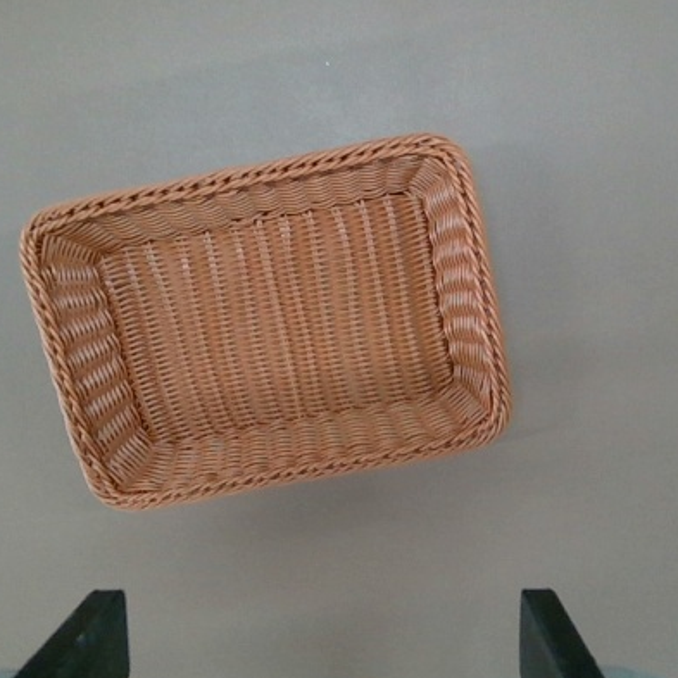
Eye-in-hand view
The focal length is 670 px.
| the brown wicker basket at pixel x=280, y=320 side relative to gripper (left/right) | left |
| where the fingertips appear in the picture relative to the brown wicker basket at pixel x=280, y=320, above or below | below |
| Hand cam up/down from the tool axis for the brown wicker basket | up |
